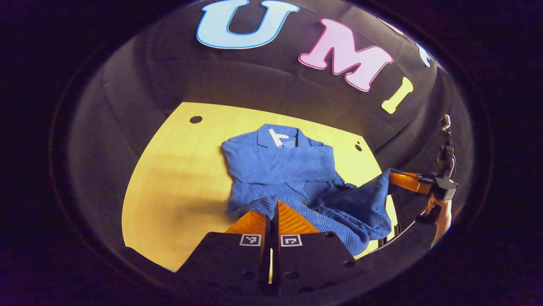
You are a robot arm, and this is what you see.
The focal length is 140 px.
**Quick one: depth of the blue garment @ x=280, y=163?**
42.2 centimetres

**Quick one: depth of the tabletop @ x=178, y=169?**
33.4 centimetres

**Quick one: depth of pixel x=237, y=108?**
57.8 centimetres

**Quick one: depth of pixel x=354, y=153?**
62.5 centimetres

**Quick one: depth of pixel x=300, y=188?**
38.1 centimetres

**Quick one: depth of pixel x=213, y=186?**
33.2 centimetres

